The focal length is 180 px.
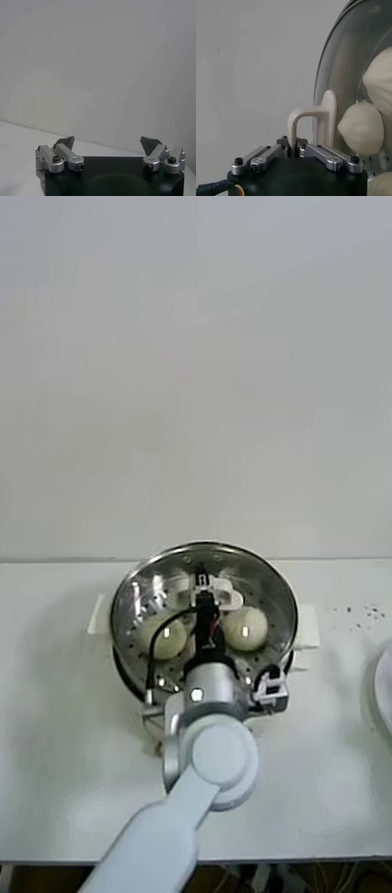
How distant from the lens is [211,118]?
1.602 feet

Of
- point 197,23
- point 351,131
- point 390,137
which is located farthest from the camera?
point 197,23

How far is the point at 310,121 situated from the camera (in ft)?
1.684

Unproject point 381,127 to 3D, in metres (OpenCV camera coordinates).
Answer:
(0.116, 0.039, 0.239)

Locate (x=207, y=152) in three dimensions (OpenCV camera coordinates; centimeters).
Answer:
(-25.7, 16.4, 50.1)

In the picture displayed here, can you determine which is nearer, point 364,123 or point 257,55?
point 364,123

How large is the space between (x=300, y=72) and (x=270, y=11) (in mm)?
180

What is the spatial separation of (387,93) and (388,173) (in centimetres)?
9.6

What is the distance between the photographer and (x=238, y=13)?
0.456 metres

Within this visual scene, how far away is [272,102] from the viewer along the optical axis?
49.6cm

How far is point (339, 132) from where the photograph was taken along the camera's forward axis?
308mm

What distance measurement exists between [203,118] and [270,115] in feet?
0.638

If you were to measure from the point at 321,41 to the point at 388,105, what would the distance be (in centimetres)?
34.7

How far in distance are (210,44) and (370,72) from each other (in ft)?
1.415

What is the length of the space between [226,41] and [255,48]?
82mm

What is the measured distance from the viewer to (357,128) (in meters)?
0.252

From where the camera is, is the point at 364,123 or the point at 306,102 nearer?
the point at 364,123

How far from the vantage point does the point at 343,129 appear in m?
0.268

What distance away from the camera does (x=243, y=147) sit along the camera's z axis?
0.508 meters

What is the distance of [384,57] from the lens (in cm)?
18.1

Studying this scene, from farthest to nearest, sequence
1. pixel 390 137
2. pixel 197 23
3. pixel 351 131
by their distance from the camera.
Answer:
pixel 197 23 > pixel 351 131 > pixel 390 137

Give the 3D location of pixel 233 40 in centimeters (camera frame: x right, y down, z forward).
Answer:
(-16.4, -15.6, 46.5)
